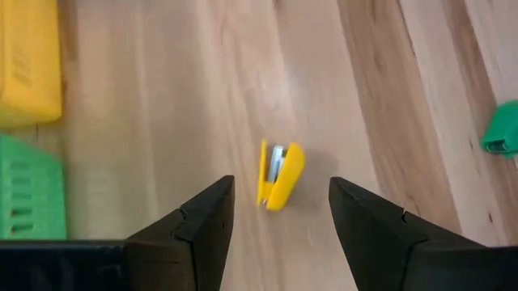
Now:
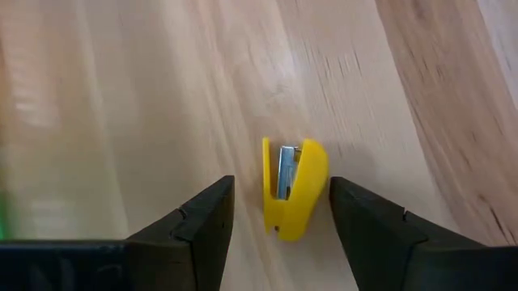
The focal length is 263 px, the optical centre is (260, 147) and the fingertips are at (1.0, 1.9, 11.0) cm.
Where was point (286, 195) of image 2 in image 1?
[274, 180]
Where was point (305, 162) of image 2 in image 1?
[289, 159]
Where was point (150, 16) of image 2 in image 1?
[189, 47]
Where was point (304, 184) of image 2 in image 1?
[287, 173]
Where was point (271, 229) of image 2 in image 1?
[261, 201]
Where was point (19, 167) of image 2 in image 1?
[81, 160]
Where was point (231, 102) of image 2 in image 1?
[241, 114]
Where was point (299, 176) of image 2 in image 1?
[285, 167]
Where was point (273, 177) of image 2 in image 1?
[267, 168]
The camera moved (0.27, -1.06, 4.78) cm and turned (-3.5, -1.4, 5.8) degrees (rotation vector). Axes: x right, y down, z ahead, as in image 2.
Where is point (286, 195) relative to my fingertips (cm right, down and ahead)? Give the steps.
Same point in image 1: (274, 180)
Lens distortion: small
With the camera's turn undone = (274, 180) rotated by (3.5, 1.4, -5.8) degrees = (283, 162)
Shift in y = 162 - 195 = -33 px
Pixels from centre = 162 - 147 = 15 px
Depth = (focal length · move down - pixels from centre · move ahead) / shift = (263 · (-1.06) - 15 · 4.78) / (-33) = (-278.78 - 71.7) / (-33) = -350.48 / (-33) = 10.6 cm
Right of the camera = (x - centre x) · depth / focal length = (286 - 260) · 10.6 / 263 = 1.0 cm
Down from the camera = (y - centre y) · depth / focal length = (195 - 147) · 10.6 / 263 = 1.9 cm
Offset = (right, down, depth) - fingertips = (1.0, 1.9, 10.6) - (1.0, 1.9, 11.0) = (0.0, 0.0, -0.4) cm
Would closing now pinch that exact spot? yes
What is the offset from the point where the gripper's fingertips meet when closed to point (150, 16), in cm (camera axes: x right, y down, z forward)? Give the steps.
Same point in image 1: (189, 47)
Lens distortion: small
With the camera's turn undone = (189, 47) rotated by (3.5, 1.4, -5.8) degrees = (183, 37)
Shift in x = 183 - 150 = 33 px
Pixels from centre = 183 - 260 = -77 px
Depth = (focal length · move right - pixels from centre · move ahead) / shift = (263 · 0.27 - (-77) · 4.78) / 33 = (71.01 - (-368.06)) / 33 = 439.07 / 33 = 13.3 cm
Right of the camera = (x - centre x) · depth / focal length = (150 - 260) · 13.3 / 263 = -5.6 cm
Down from the camera = (y - centre y) · depth / focal length = (16 - 147) · 13.3 / 263 = -6.6 cm
Offset = (right, down, depth) - fingertips = (-5.6, -6.6, 13.3) - (1.0, 1.9, 11.0) = (-6.6, -8.5, 2.3) cm
Would closing now pinch that exact spot? no
